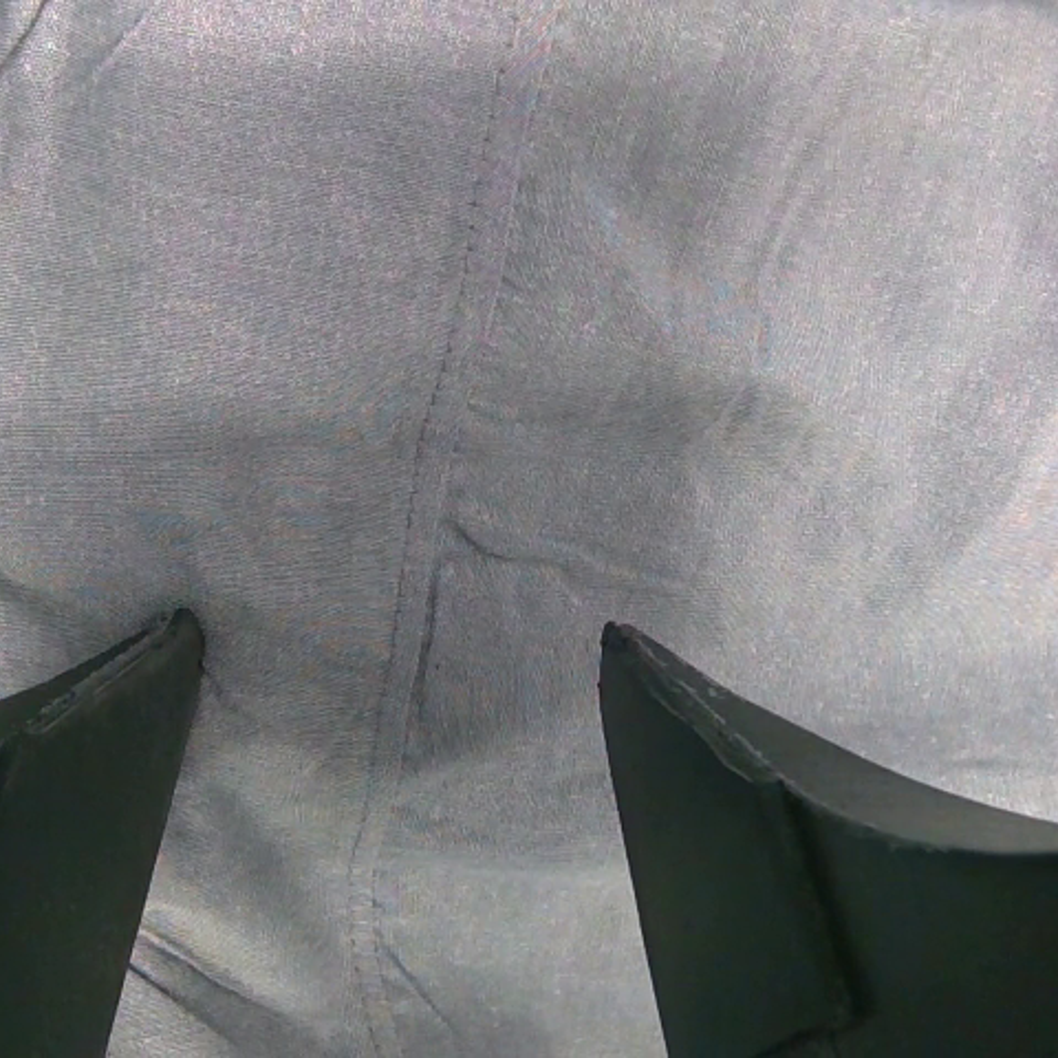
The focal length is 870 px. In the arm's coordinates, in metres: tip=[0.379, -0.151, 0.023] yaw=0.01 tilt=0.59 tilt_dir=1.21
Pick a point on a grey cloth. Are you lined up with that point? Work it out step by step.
Grey cloth: at (424, 340)
Where the gripper would land: (383, 610)
Gap right in the picture ≈ 0.007 m
Gap up in the picture ≈ 0.049 m
Picture right, in the arm's axes = (cos(yaw), sin(yaw)) = (cos(0.01), sin(0.01)) = (1.000, 0.010)
Picture up, in the arm's axes = (-sin(yaw), cos(yaw)) = (-0.010, 1.000)
Move = gap right × picture right + gap up × picture up = 0.007 × (1.000, 0.010) + 0.049 × (-0.010, 1.000) = (0.007, 0.049) m
Goal = tip + move = (0.379, -0.151) + (0.007, 0.049) = (0.386, -0.102) m
Length of the move = √(0.007² + 0.049²) = 0.049 m
Lined up (within 0.02 m)? 0.049 ≥ 0.02, so no
